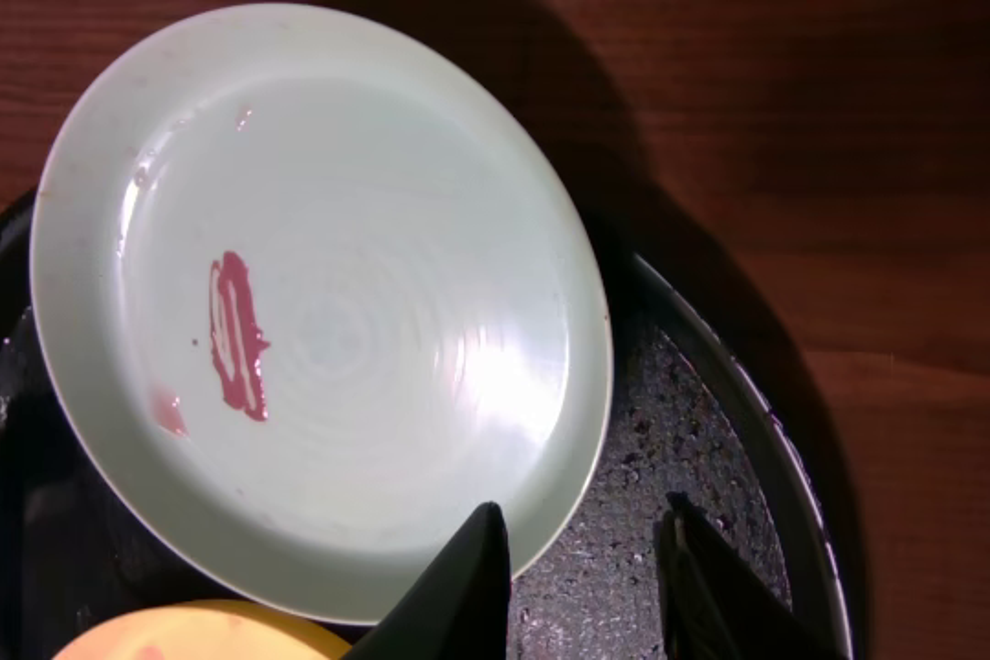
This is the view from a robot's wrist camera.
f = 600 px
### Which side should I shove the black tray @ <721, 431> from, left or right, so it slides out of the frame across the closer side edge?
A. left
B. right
A.

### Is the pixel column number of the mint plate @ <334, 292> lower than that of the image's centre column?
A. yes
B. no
A.

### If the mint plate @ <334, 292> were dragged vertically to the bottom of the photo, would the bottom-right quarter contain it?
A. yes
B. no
B.

